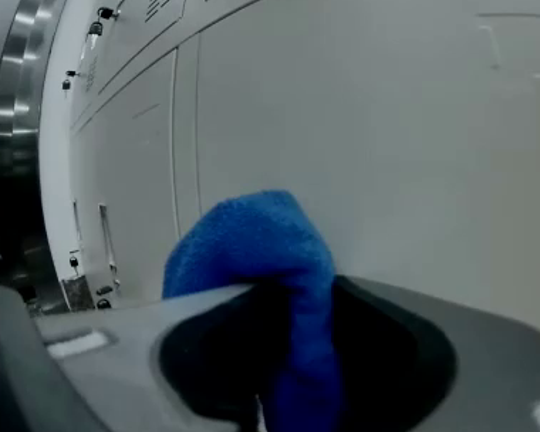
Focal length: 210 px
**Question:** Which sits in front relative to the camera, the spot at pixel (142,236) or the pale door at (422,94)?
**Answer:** the pale door at (422,94)

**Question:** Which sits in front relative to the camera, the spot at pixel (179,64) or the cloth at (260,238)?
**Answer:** the cloth at (260,238)

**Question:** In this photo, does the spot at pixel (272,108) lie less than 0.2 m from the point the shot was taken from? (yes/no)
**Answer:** yes

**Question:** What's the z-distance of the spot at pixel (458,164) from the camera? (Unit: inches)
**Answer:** 2.5 in

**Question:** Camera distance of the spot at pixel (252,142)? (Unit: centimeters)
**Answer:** 11.9 cm

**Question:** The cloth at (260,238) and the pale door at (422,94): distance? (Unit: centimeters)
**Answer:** 9.3 cm

